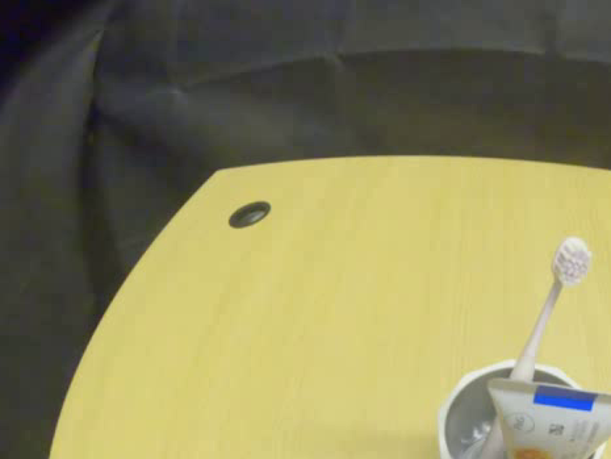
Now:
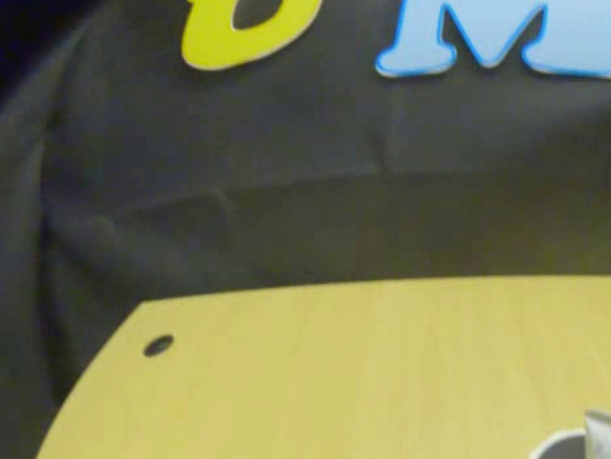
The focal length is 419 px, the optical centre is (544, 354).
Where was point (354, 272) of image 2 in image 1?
[483, 153]
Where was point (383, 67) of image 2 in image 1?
out of view
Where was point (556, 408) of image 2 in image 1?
out of view
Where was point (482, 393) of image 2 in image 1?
out of view
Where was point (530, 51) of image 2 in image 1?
out of view
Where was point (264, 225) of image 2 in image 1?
[384, 92]
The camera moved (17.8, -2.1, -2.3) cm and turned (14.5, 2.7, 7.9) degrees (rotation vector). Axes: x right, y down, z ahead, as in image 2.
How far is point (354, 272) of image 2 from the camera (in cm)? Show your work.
Same point in image 1: (483, 153)
Lens distortion: too large to triangulate
Depth: about 69.9 cm
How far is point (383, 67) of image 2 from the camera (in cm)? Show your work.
Same point in image 1: out of view, so can't triangulate
Depth: about 45.6 cm
